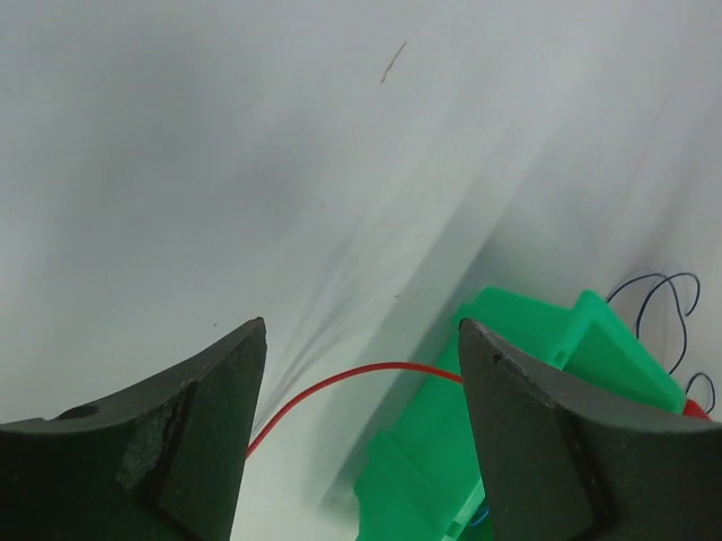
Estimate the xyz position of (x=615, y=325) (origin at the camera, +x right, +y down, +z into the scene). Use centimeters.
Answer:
(12.2, 2.7, 21.0)

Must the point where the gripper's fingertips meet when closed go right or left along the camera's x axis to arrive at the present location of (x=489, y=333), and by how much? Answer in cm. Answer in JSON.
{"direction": "right", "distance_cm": 3.7}

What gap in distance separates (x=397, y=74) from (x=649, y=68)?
205mm

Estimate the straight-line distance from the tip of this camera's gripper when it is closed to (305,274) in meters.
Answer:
0.079

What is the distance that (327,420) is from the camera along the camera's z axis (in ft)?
0.788

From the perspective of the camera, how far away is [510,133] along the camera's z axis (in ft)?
0.858

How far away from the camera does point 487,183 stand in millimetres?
260

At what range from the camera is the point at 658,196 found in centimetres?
33.1

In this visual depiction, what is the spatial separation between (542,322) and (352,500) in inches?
6.01

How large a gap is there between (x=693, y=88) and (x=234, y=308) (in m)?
0.371

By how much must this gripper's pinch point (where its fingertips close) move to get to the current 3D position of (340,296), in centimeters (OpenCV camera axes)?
(-1.1, -0.4, 8.2)

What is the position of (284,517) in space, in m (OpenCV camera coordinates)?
(-0.044, 0.138, 0.239)

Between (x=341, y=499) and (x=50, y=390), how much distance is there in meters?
0.162

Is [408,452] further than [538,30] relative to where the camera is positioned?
No

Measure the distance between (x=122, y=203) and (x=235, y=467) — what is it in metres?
0.126

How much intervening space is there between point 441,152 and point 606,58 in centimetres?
14.5

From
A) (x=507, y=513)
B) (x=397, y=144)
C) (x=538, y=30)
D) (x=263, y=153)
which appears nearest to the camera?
(x=507, y=513)

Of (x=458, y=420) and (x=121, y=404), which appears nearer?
(x=121, y=404)

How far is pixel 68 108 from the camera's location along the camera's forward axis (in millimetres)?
170

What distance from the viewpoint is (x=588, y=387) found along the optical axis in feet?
0.286

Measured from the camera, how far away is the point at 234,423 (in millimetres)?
111

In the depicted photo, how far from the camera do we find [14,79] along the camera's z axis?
0.161 metres

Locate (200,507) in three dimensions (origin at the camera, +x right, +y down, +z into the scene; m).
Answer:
(-0.034, 0.049, 0.088)

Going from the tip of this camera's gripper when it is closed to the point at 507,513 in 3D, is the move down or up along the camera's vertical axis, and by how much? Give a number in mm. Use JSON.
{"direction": "down", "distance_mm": 37}

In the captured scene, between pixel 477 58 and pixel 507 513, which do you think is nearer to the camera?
pixel 507 513

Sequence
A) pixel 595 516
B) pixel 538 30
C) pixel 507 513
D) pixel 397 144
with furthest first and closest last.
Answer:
pixel 538 30
pixel 397 144
pixel 507 513
pixel 595 516

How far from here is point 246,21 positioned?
19.1 cm
